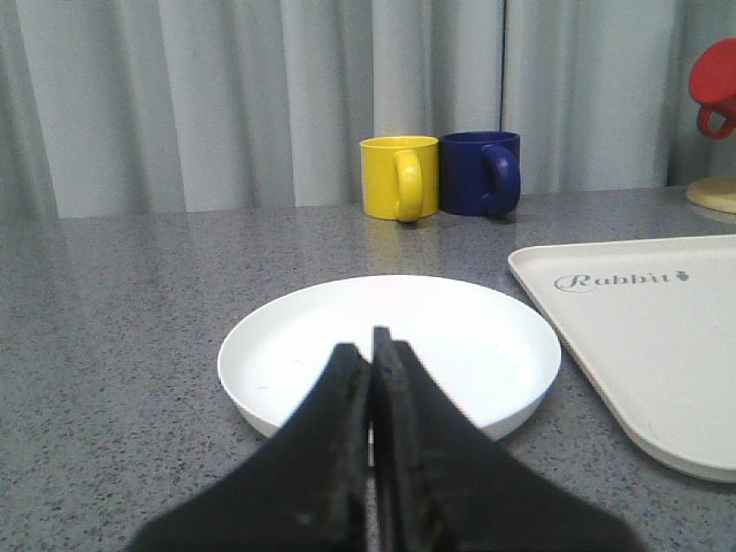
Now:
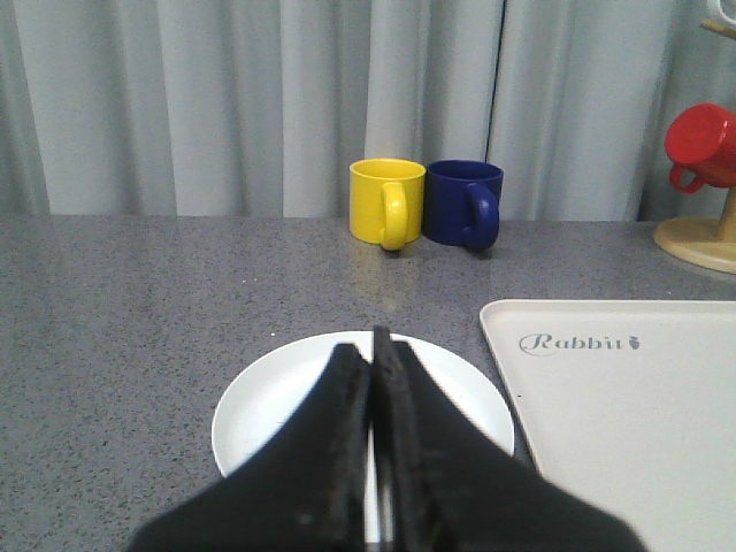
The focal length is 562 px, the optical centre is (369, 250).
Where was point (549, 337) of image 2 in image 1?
[587, 277]
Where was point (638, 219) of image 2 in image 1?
[667, 184]
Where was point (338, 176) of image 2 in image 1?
[349, 164]
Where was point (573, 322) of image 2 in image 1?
[612, 263]
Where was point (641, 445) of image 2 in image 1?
[707, 357]
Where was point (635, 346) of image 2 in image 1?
[683, 279]
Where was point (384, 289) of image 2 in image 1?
[403, 252]
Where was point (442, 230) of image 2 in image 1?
[460, 201]
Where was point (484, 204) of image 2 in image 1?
[503, 163]
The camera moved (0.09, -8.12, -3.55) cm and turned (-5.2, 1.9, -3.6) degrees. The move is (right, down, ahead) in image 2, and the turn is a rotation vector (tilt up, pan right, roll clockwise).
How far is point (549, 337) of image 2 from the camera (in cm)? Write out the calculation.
Match in image 1: (587, 277)
Lens distortion: small
Corrected for the turn = (587, 277) rotated by (5.2, -1.9, 3.6) degrees = (565, 239)
Shift in y = 239 - 337 = -98 px
Pixels from centre = 239 - 250 = -11 px
Depth = (focal length * move down - pixels from centre * move ahead) / shift = (562 * (-8.12) - (-11) * (-3.55)) / (-98) = (-4563.44 - 39.05) / (-98) = -4602.49 / (-98) = 47.0 cm
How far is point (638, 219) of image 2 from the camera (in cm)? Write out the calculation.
Match in image 1: (667, 184)
Lens distortion: small
Corrected for the turn = (667, 184) rotated by (5.2, -1.9, 3.6) degrees = (652, 152)
Shift in y = 152 - 219 = -67 px
Pixels from centre = 152 - 250 = -98 px
Depth = (focal length * move down - pixels from centre * move ahead) / shift = (562 * (-8.12) - (-98) * (-3.55)) / (-67) = (-4563.44 - 347.9) / (-67) = -4911.34 / (-67) = 73.3 cm
